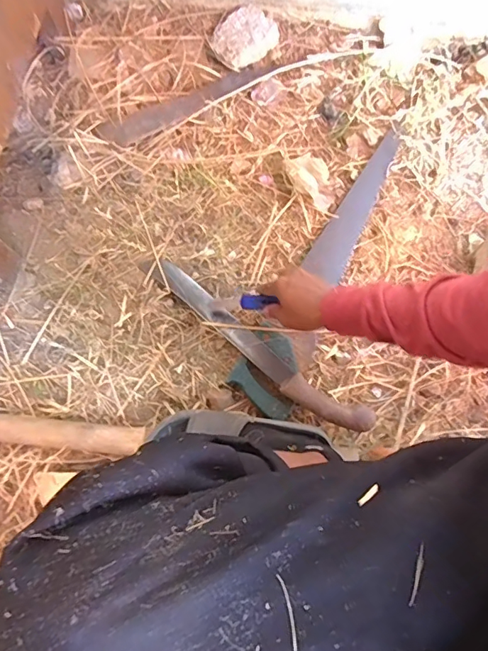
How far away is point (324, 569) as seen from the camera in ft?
0.828

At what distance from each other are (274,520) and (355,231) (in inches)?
22.44

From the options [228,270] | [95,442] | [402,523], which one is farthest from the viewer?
[228,270]

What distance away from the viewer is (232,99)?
31.77 inches

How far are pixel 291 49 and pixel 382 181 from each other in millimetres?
305

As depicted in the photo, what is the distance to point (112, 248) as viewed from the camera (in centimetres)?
72.9

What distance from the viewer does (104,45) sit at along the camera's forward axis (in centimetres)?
83.1

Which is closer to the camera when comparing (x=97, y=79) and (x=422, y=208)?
(x=422, y=208)

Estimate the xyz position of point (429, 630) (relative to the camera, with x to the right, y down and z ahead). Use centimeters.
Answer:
(11.0, 18.0, 27.9)

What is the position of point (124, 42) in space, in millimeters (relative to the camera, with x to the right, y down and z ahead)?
(-210, -497, 828)

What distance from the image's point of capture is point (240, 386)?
0.690 metres

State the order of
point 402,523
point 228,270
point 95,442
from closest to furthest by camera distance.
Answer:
point 402,523
point 95,442
point 228,270

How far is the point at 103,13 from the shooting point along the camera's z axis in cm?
87.8

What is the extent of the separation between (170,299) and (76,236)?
7.61 inches

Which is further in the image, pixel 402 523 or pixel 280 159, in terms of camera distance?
pixel 280 159

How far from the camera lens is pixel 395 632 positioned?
0.867 feet

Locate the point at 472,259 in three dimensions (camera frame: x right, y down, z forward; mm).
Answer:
(364, -105, 747)

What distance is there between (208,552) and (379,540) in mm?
105

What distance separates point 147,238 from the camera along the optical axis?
0.737 m

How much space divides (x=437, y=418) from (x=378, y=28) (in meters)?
0.671

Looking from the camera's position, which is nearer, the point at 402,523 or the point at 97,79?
the point at 402,523

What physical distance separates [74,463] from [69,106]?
1.982 feet

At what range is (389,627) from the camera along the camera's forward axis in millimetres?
261
